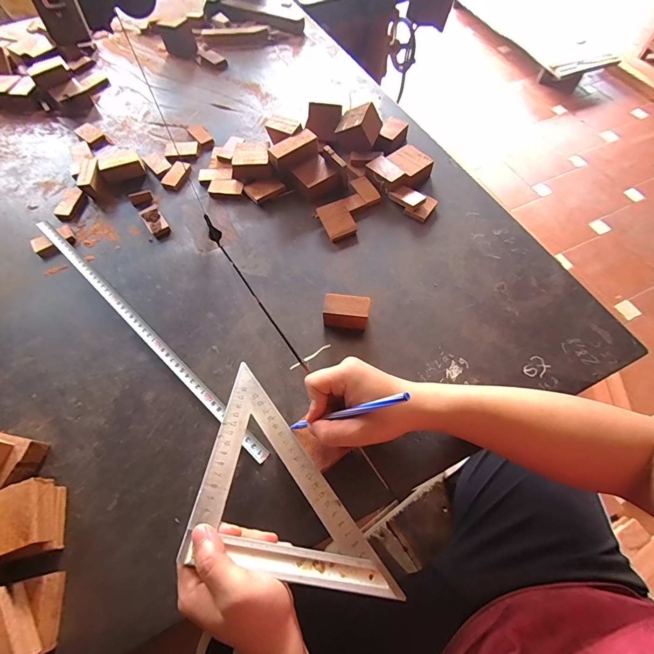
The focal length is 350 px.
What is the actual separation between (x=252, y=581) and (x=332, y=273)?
359mm

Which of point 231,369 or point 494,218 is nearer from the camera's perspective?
point 231,369

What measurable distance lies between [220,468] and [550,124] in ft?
7.97

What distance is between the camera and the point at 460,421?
0.33 m

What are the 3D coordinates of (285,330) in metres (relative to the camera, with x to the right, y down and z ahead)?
(-0.054, 0.004, 0.455)

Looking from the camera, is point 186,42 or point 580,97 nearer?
point 186,42

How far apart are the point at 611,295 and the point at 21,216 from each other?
191.5 cm

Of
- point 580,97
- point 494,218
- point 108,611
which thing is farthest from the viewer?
point 580,97

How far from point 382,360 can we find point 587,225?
5.737ft

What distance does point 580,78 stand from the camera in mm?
2070

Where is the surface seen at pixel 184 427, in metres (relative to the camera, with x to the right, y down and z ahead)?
(-0.162, 0.115, 0.399)

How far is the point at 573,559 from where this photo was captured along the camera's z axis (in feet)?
1.39

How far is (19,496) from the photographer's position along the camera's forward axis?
0.32 m

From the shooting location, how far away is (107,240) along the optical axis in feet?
1.74

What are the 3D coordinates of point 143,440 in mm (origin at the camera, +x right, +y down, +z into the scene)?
(-206, 127, 394)

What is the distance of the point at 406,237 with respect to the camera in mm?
524

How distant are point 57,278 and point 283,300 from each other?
12.72 inches

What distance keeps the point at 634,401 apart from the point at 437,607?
48.00 inches

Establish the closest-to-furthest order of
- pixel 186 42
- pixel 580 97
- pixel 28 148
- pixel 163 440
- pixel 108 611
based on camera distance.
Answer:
pixel 108 611 < pixel 163 440 < pixel 28 148 < pixel 186 42 < pixel 580 97

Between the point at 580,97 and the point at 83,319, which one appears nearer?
the point at 83,319

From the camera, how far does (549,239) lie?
63.42 inches

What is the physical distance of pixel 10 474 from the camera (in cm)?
35.5

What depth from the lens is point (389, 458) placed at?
380 millimetres
